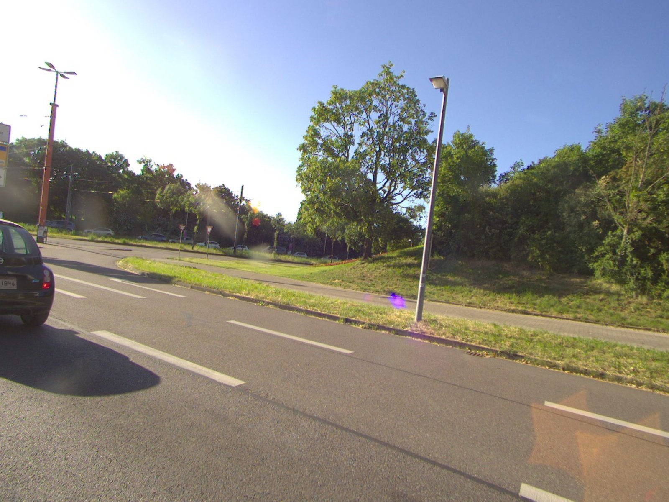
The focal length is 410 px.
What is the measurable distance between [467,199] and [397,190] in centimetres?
638

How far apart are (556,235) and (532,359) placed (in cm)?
1232

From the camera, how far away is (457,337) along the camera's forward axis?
9692 millimetres

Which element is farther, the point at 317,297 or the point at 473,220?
the point at 473,220

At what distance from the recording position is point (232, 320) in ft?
29.4

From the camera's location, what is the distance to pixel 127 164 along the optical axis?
7459cm

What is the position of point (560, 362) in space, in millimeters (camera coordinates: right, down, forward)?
(4498, 2150, 8486)

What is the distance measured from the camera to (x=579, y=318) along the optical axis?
14.5m

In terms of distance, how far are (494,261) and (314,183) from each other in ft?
32.5

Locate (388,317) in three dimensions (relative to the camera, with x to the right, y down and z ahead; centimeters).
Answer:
(146, 174, 1132)

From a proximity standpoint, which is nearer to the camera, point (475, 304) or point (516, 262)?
point (475, 304)

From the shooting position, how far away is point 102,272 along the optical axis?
15.5 metres

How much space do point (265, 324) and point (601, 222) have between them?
1642cm

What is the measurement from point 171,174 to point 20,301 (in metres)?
76.9

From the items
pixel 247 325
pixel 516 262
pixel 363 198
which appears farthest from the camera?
pixel 363 198

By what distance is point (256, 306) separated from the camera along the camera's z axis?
38.7 feet

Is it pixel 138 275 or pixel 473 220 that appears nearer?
pixel 138 275

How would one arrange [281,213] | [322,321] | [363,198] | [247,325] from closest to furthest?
[247,325]
[322,321]
[363,198]
[281,213]

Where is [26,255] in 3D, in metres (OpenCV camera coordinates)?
(-4.34, 0.06, 5.57)

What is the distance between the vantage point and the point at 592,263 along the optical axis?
715 inches

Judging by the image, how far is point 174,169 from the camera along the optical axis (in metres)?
78.7

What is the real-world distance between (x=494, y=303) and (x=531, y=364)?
8.14m

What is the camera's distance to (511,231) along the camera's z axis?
20.7m
